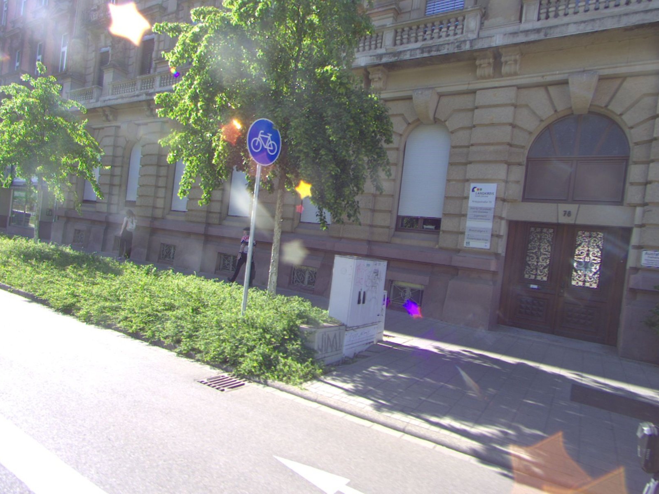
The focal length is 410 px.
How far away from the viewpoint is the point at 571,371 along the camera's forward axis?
20.7 feet

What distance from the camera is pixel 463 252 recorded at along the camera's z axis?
973 cm

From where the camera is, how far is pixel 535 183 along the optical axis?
30.7ft

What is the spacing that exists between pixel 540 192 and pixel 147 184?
48.0 ft

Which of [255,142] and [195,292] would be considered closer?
[255,142]

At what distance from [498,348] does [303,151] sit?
5053 millimetres

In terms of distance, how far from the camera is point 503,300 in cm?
974

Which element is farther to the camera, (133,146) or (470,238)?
(133,146)

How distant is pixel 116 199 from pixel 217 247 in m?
7.06

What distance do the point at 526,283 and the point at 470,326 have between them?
167 centimetres

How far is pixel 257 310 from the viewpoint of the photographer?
6633 millimetres

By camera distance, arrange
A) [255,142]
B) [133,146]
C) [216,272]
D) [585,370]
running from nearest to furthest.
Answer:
[255,142] < [585,370] < [216,272] < [133,146]

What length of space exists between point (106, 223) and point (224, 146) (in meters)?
15.6

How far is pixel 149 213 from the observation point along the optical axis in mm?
16758

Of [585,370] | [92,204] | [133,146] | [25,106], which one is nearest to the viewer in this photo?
[585,370]

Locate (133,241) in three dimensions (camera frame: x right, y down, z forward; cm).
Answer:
(-791, -19, 1667)

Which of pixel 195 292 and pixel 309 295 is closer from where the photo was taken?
pixel 195 292

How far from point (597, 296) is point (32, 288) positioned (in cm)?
1163

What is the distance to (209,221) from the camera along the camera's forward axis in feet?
49.0

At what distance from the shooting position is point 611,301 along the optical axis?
28.0ft

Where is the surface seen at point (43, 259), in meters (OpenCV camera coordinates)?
(-7.46, 0.30, 10.79)

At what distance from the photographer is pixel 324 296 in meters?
11.8

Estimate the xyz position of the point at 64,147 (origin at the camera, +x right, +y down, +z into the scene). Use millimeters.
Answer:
(-7771, -2804, 12246)
